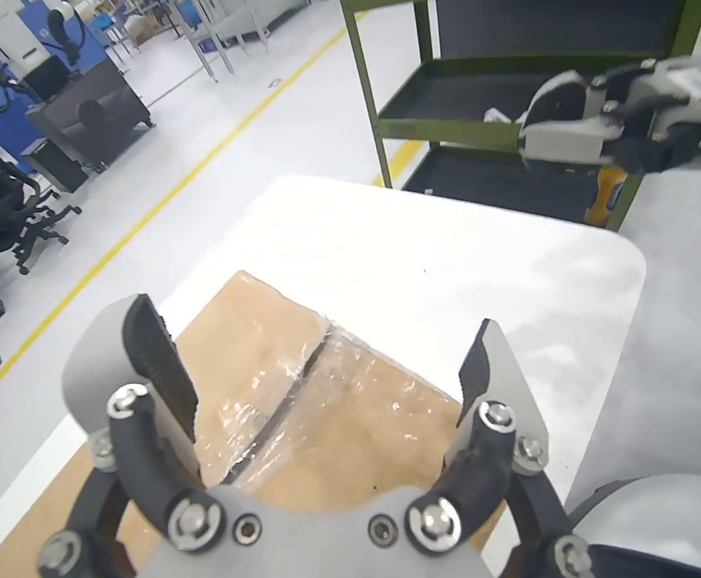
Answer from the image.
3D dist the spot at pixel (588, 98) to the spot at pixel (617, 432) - 35.2 inches
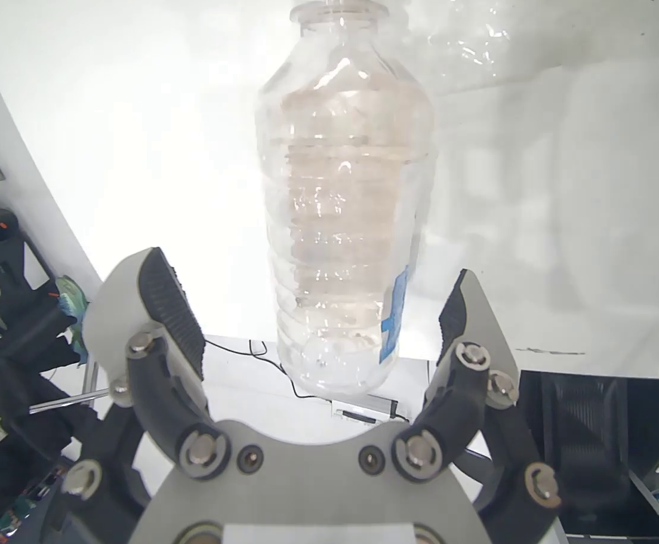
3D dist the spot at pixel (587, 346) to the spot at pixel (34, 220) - 74.1 inches
